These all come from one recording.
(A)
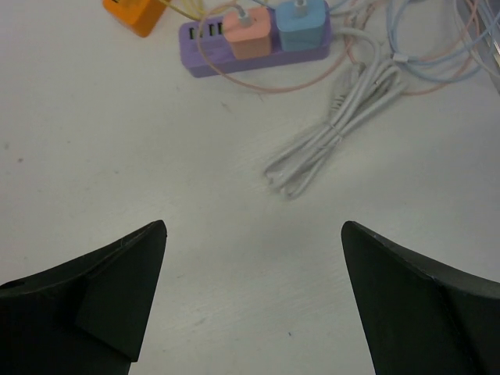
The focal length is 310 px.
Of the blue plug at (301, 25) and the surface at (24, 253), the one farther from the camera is the surface at (24, 253).
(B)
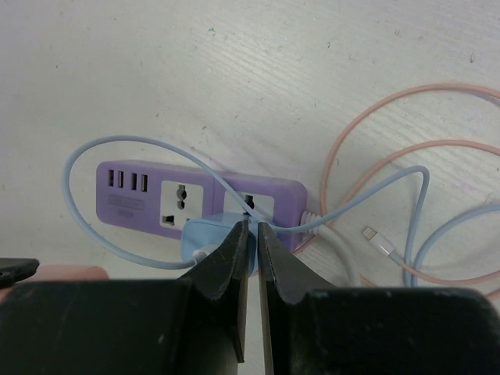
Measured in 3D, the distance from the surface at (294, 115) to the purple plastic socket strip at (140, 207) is 5.1 in.
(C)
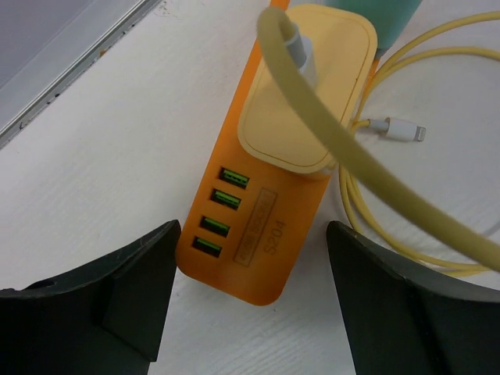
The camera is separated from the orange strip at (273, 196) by 4.9 in.
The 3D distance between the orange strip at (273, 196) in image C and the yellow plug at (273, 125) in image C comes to 1.8 in.
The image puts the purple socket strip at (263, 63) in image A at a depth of 13.1 in.
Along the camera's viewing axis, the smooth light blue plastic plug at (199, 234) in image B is 6.5 in out.
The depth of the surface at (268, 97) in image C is 3.4 in.
